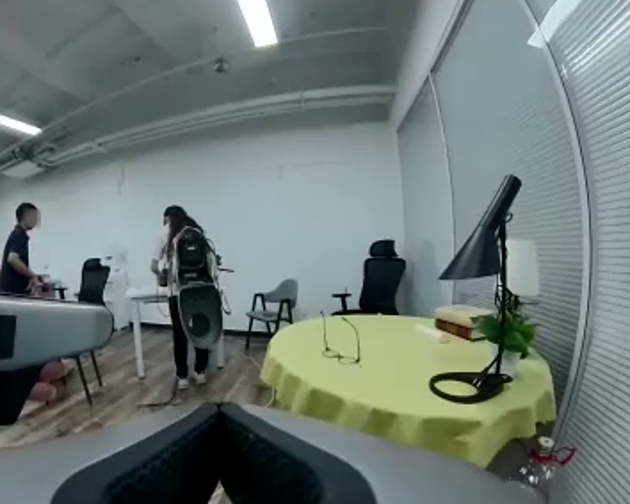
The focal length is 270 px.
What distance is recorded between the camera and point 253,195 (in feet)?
10.837

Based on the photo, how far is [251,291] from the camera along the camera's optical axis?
3.294 m

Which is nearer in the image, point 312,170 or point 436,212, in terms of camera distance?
point 436,212

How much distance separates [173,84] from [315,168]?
2.216 meters

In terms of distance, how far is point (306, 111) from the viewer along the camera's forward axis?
332.4 centimetres

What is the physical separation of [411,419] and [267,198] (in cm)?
304.3

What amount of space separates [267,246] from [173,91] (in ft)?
8.319

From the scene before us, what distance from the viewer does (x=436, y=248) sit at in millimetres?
2214

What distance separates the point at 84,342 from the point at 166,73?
3107 millimetres

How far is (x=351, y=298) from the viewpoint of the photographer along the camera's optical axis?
324.9cm

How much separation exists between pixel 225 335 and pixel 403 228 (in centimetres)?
252.0

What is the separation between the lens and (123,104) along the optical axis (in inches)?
116.29

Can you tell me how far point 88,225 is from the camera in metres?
3.273

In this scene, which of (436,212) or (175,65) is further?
(175,65)

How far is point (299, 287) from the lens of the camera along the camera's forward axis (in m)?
3.283

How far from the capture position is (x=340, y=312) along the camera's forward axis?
2947 mm

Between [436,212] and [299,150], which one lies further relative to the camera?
[299,150]

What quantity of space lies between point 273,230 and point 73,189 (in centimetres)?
361.4

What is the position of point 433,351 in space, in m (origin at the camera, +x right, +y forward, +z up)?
(0.430, 0.941, -0.338)

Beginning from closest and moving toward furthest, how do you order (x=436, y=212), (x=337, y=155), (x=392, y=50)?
(x=436, y=212) → (x=392, y=50) → (x=337, y=155)

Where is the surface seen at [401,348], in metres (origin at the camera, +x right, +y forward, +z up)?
(0.325, 0.981, -0.339)

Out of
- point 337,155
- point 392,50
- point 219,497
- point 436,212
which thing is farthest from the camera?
point 337,155

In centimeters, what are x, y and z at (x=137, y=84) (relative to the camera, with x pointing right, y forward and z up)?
(-173.7, 217.6, 186.4)
